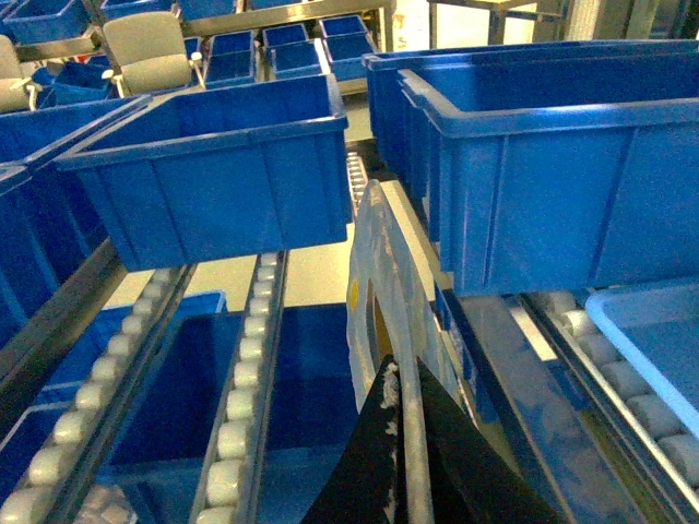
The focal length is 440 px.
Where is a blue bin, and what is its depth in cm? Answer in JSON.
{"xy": [210, 175], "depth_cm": 52.3}
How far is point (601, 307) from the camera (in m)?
0.383
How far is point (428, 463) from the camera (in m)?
0.070
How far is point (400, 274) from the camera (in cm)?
11.2
